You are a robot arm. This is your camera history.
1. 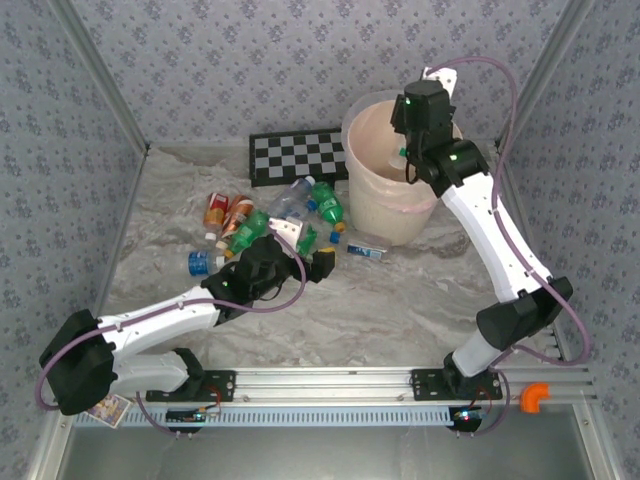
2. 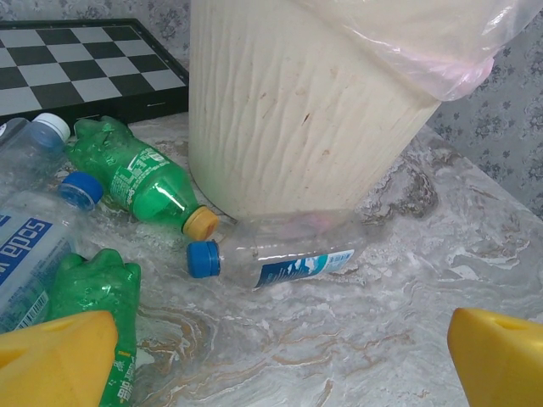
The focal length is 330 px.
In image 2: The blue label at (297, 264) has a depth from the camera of 28.3 cm.
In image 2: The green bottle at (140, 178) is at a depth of 28.5 cm.
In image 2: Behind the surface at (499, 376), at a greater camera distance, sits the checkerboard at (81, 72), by 30.6 cm.
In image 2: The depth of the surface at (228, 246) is 27.6 cm.
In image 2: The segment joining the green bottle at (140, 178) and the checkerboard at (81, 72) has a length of 19.3 cm.
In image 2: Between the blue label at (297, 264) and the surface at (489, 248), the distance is 30.4 cm.
